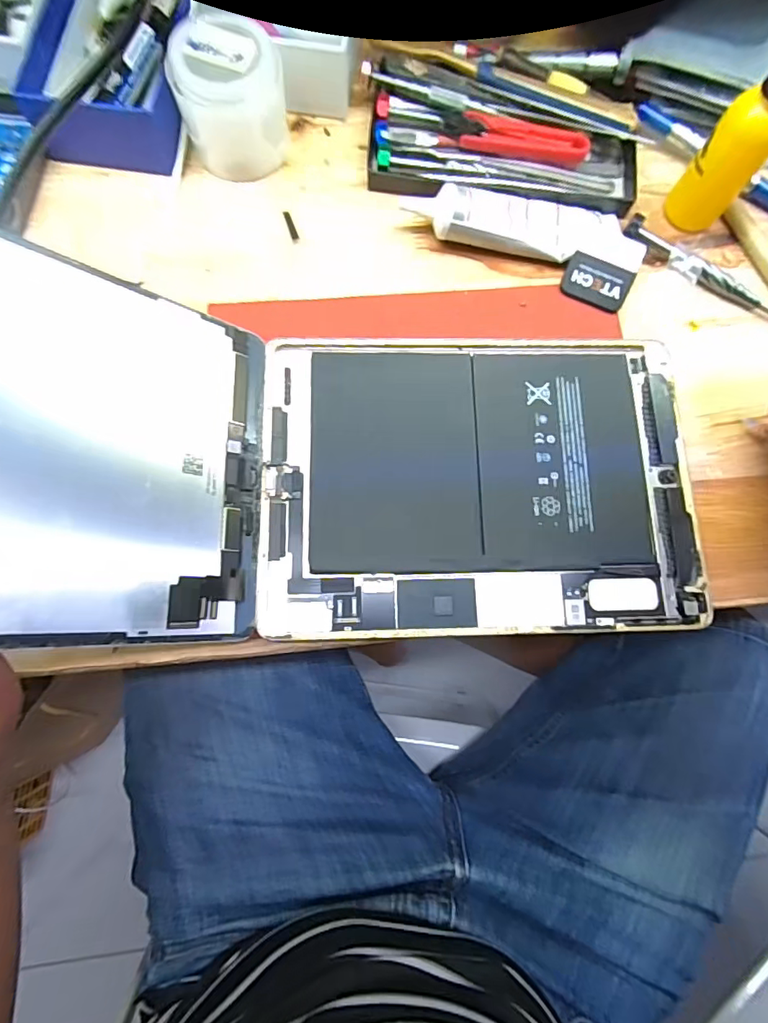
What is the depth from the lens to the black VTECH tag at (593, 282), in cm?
30.2
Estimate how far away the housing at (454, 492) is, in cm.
27.5
